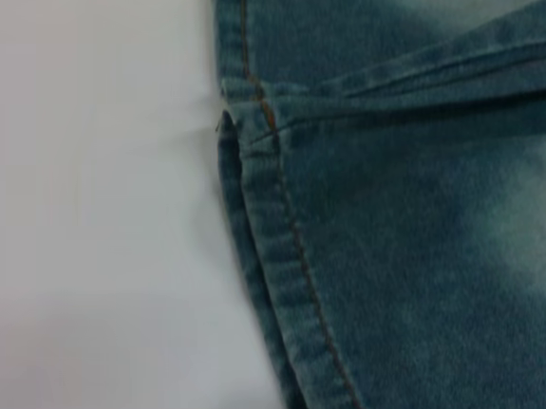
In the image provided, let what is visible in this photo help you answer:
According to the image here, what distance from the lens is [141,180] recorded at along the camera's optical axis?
0.208 meters

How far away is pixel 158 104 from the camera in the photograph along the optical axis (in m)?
0.221

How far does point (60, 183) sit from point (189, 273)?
0.058 metres

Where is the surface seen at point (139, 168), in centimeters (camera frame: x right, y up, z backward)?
(-4.8, 1.3, -21.0)

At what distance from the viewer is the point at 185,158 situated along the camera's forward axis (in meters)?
0.212

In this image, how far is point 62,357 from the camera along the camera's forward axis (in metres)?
0.184

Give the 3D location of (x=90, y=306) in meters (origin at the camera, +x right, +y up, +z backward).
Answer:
(-0.060, -0.033, -0.191)

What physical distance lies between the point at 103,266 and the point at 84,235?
0.013 meters

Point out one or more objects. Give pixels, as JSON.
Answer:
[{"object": "stitched hem", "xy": [279, 269]}]

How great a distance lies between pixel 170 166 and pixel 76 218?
37 millimetres

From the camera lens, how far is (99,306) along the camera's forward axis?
0.190m

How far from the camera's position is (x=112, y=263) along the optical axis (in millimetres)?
196

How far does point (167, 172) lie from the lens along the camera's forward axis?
0.209m

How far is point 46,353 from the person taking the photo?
0.607 feet
